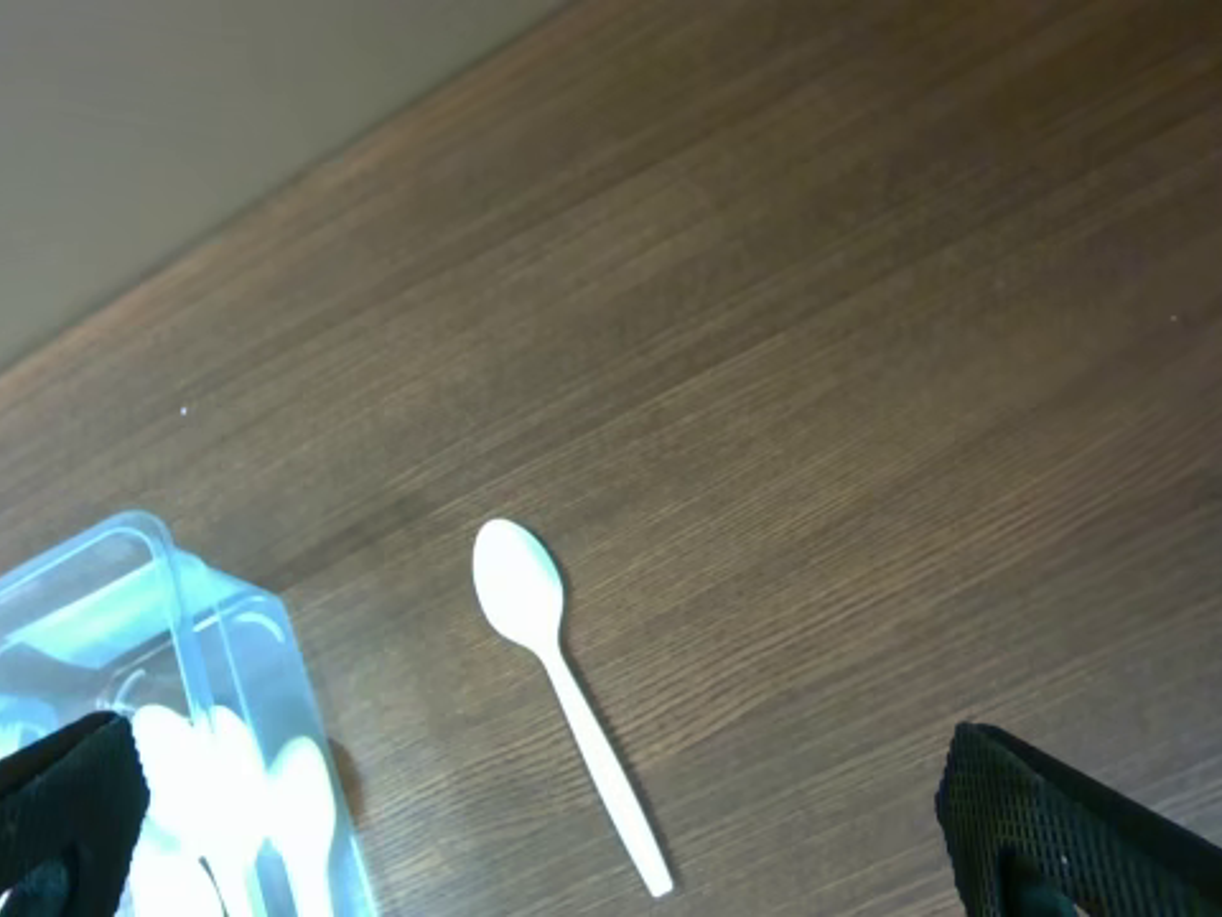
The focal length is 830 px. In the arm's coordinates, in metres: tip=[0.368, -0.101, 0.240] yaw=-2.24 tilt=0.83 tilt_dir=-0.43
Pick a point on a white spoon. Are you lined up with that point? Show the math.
White spoon: pixel (301, 818)
Going straight down, the gripper lands at: (707, 772)
Offset right in the picture ≈ -0.171 m
Offset up in the picture ≈ -0.019 m
Picture right, in the arm's axes = (cos(yaw), sin(yaw)) = (cos(-2.24), sin(-2.24)) = (-0.620, -0.784)
Picture up, in the arm's axes = (-sin(yaw), cos(yaw)) = (0.784, -0.620)
Move = offset right × picture right + offset up × picture up = -0.171 × (-0.620, -0.784) + (-0.019) × (0.784, -0.620) = (0.091, 0.146) m
New position = tip + move = (0.368, -0.101) + (0.091, 0.146) = (0.459, 0.045) m
Distance to move = √(0.091² + 0.146²) = 0.172 m
Lined up (within 0.02 m)? 0.172 ≥ 0.02, so no
